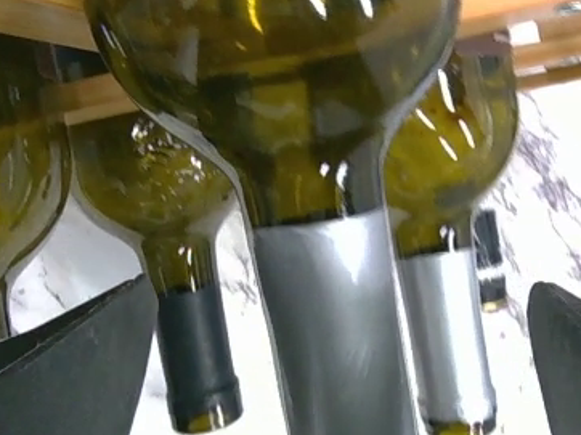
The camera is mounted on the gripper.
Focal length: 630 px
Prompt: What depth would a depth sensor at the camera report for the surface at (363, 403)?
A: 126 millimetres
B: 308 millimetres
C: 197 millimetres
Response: A

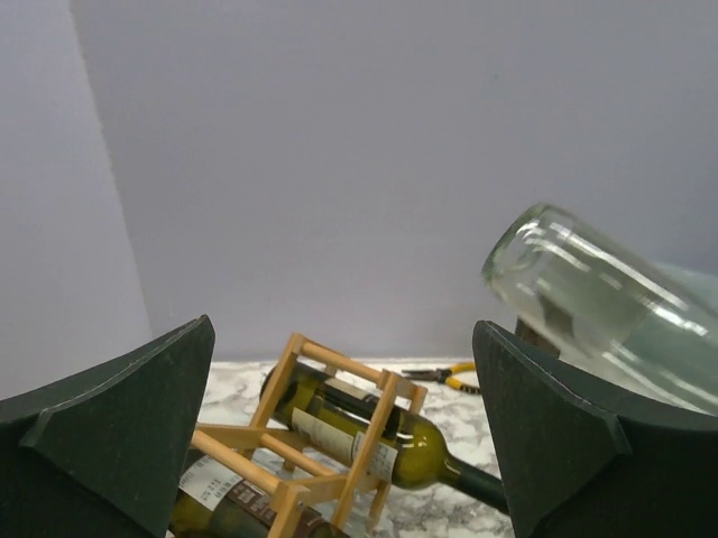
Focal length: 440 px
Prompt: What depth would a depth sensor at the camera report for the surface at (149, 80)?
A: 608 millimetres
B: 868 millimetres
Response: A

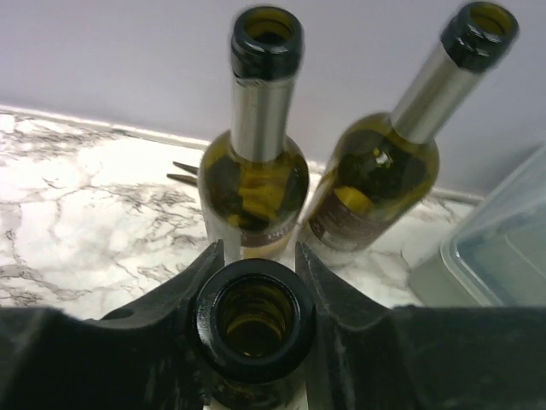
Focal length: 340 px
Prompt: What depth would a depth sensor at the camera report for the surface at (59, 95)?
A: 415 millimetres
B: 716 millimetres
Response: A

